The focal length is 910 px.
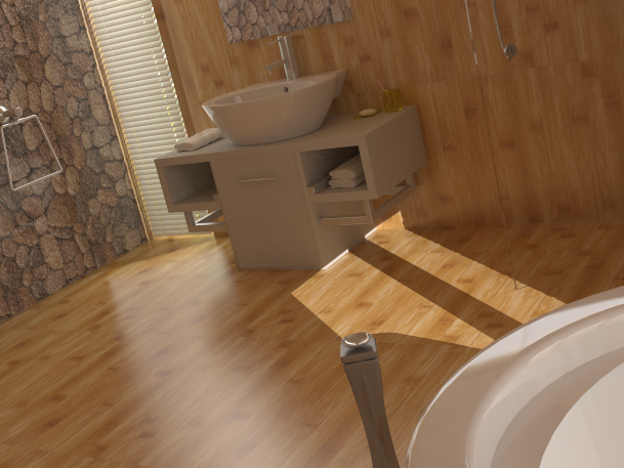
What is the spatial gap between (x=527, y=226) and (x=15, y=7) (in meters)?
2.73

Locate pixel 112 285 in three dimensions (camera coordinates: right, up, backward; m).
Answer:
(-0.99, -0.25, -4.45)

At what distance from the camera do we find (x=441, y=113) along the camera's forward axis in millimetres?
3962

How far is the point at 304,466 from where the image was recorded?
2.43 m

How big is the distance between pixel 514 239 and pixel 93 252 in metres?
2.45

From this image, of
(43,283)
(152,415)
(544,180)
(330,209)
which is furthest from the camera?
(43,283)

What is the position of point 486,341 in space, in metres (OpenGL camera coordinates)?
(0.55, -0.34, -2.92)

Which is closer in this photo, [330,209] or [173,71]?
[330,209]

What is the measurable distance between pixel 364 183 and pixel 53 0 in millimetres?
1976

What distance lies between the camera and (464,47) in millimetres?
3803

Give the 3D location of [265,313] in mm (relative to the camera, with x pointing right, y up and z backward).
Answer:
(-183, -317, -3596)

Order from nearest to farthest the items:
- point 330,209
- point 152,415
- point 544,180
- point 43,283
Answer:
point 152,415
point 544,180
point 330,209
point 43,283

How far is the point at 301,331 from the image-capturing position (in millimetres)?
3340

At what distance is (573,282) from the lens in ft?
10.6

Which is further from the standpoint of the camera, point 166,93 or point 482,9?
point 166,93

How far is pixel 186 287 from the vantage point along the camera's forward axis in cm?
415

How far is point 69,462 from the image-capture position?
2.75 metres

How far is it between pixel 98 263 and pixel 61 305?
0.50 meters

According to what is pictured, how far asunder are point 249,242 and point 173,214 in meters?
0.99

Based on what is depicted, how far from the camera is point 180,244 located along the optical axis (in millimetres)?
4901

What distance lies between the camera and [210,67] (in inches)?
177

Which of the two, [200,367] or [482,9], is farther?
[200,367]

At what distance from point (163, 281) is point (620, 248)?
209 centimetres
